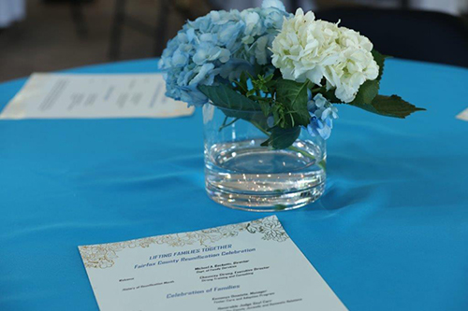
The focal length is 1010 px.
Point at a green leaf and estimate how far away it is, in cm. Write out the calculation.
Location: (389, 106)
Edges: (353, 105), (425, 109)
Apparent size = √((425 − 353)² + (109 − 105)²) = 72 px
Actual size ≈ 8.3 cm
Depth = focal length × actual size / apparent size = 1010 × 8.3 / 72 = 116.4 cm
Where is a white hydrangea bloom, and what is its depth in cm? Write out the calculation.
Location: (324, 54)
Edges: (276, 36), (376, 76)
Apparent size = √((376 − 276)² + (76 − 36)²) = 108 px
Actual size ≈ 11.8 cm
Depth = focal length × actual size / apparent size = 1010 × 11.8 / 108 = 110.4 cm
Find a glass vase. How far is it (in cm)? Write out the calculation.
Location: (259, 165)
Edges: (204, 144), (324, 188)
Apparent size = √((324 − 204)² + (188 − 144)²) = 128 px
Actual size ≈ 15.4 cm
Depth = focal length × actual size / apparent size = 1010 × 15.4 / 128 = 121.5 cm
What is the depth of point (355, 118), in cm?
150.9
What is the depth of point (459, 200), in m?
1.224
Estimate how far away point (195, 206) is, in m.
1.235
